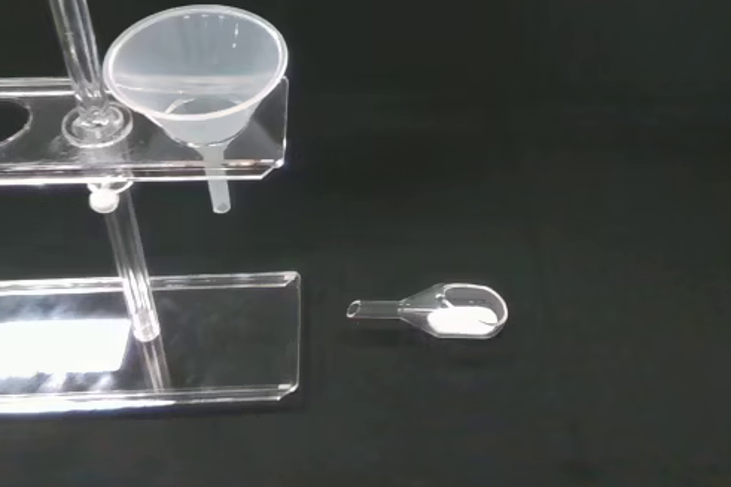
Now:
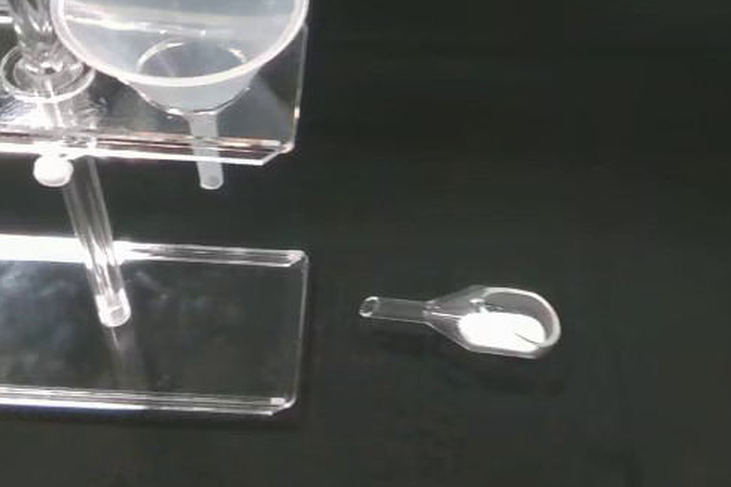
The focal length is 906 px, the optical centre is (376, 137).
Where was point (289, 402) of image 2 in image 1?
[293, 387]
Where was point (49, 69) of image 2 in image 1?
[98, 124]
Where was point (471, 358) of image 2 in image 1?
[438, 344]
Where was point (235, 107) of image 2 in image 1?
[238, 141]
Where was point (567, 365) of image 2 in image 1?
[517, 345]
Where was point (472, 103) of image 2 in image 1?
[429, 147]
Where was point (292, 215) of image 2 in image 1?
[285, 245]
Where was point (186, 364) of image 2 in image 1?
[207, 365]
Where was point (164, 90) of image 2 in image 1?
[184, 123]
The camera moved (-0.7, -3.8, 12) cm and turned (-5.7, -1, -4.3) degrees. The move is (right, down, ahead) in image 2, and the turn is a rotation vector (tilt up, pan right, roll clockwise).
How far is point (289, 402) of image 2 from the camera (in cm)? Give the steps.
Match in image 1: (293, 387)
Lens distortion: small
Corrected for the turn = (293, 387) rotated by (5.7, 1, 4.3) degrees = (296, 286)
Disparity in y = 286 - 402 = -116 px
Pixels from centre = 286 - 137 = 149 px
Depth = (focal length × move down - pixels from centre × move ahead) / disparity = (906 × (-3.8) - 149 × 12) / (-116) = (-3442.8 - 1788) / (-116) = -5230.8 / (-116) = 45.1 cm
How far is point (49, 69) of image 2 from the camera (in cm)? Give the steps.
Match in image 1: (98, 124)
Lens distortion: small
Corrected for the turn = (98, 124) rotated by (5.7, 1, 4.3) degrees = (118, 13)
Disparity in x = 118 - 49 = 69 px
Pixels from centre = 118 - 376 = -258 px
Depth = (focal length × move right - pixels from centre × move ahead) / disparity = (906 × (-0.7) - (-258) × 12) / 69 = (-634.2 - (-3096)) / 69 = 2461.8 / 69 = 35.7 cm
